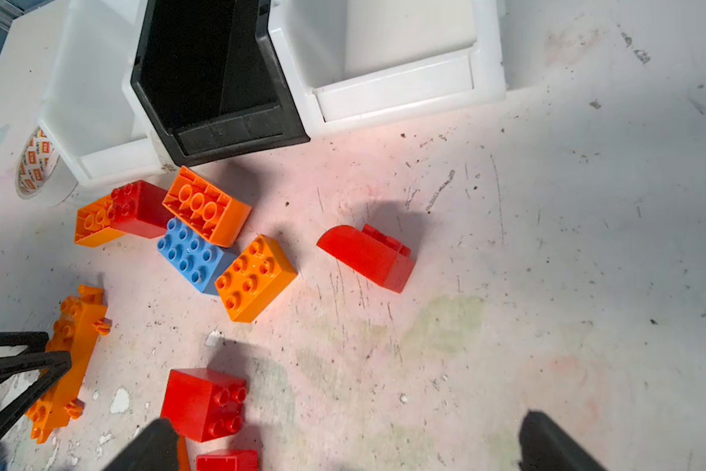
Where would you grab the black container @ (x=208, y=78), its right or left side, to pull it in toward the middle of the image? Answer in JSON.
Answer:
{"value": "right"}
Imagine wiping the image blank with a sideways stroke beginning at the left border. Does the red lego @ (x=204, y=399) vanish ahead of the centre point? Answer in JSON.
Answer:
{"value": "yes"}
